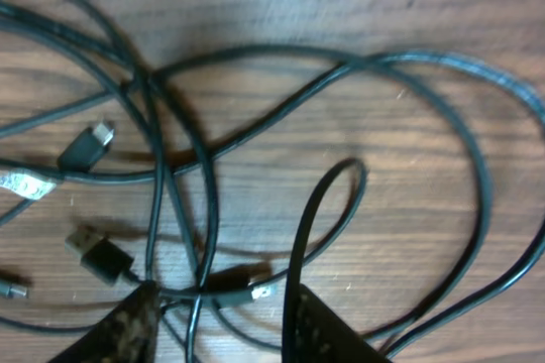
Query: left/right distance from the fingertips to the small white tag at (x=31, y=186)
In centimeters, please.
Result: 8.2 cm left
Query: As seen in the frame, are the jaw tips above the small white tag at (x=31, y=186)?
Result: no
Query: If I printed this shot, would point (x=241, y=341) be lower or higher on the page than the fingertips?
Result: lower
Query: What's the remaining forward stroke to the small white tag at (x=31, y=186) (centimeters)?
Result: 5.3 cm
